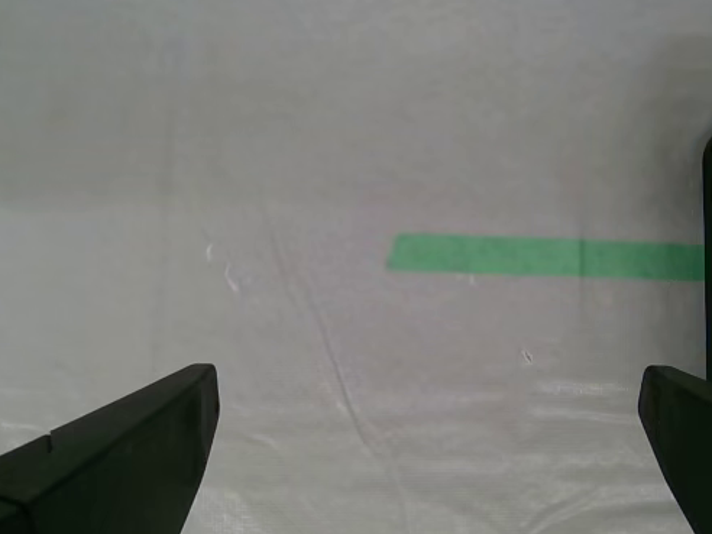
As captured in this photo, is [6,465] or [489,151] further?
[489,151]

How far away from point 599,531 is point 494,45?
0.242m

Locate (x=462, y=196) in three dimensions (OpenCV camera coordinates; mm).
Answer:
(52, -34, 278)

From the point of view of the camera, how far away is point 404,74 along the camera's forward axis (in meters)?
0.289

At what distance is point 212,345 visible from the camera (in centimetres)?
26.9

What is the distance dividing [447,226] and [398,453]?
11.0cm

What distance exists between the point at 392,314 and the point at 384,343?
1.4 centimetres

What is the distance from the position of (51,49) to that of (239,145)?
109 mm

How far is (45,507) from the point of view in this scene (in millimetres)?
60

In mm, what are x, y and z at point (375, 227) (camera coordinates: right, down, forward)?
(10, -19, 276)

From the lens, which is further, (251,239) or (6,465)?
(251,239)

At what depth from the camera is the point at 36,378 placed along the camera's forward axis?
0.881 feet

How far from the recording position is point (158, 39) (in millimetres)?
294

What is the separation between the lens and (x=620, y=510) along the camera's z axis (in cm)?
25.4

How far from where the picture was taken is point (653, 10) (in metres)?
0.292

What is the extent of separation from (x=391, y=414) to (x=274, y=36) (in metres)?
0.196

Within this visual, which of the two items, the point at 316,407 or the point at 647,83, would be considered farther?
the point at 647,83

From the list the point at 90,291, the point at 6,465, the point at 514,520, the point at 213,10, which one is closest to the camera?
the point at 6,465

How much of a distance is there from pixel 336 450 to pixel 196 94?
187 mm

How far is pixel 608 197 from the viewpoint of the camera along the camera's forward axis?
0.906 ft

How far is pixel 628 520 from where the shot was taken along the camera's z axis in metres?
0.254

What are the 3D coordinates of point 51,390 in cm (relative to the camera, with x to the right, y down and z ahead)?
(-14.3, 5.8, 26.8)

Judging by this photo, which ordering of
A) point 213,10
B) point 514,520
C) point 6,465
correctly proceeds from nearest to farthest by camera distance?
point 6,465 → point 514,520 → point 213,10
